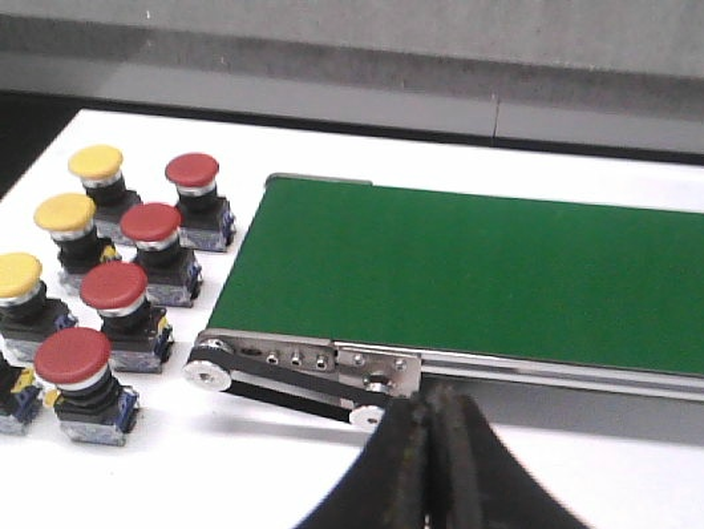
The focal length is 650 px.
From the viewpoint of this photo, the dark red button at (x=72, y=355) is 35.6 centimeters away.
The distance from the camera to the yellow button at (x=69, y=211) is 43.7 centimeters.
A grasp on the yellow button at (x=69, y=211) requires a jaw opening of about 3.7 centimeters.
